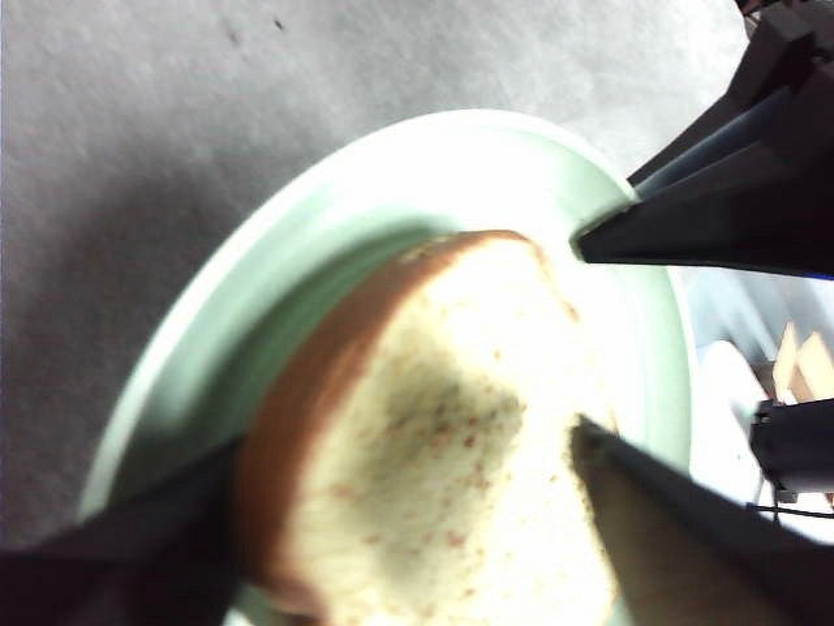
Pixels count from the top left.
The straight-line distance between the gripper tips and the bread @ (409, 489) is 2.9 centimeters.
